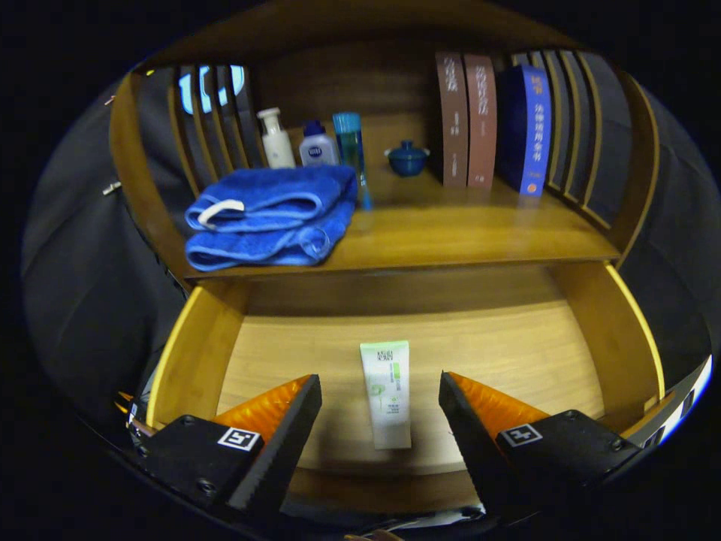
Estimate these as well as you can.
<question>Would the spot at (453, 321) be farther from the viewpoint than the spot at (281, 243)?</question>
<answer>yes</answer>
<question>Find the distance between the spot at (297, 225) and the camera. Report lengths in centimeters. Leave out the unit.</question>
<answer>22.2</answer>
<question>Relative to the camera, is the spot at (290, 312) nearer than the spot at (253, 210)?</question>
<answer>no</answer>
